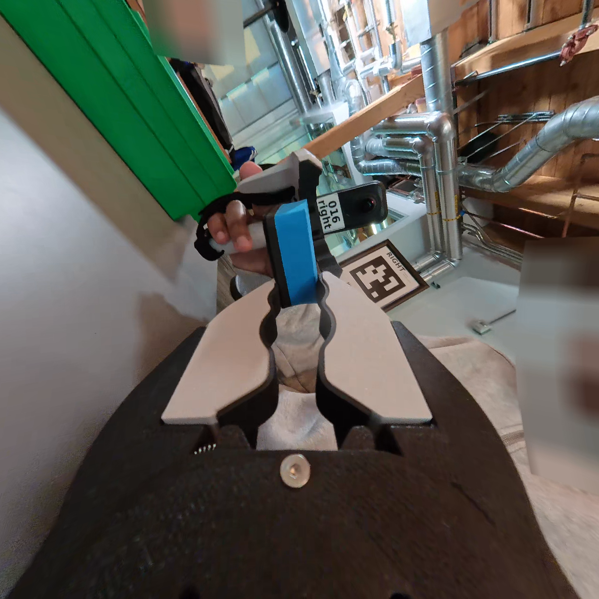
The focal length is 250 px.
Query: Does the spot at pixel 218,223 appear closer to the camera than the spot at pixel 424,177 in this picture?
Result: yes
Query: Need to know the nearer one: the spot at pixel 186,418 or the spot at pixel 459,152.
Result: the spot at pixel 186,418
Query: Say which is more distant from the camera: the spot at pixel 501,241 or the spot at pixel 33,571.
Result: the spot at pixel 501,241
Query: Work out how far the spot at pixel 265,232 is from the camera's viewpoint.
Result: 11.9 cm
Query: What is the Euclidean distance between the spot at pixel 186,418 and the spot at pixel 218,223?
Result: 20.7 cm
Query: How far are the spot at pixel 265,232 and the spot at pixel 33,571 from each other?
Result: 11.3 cm
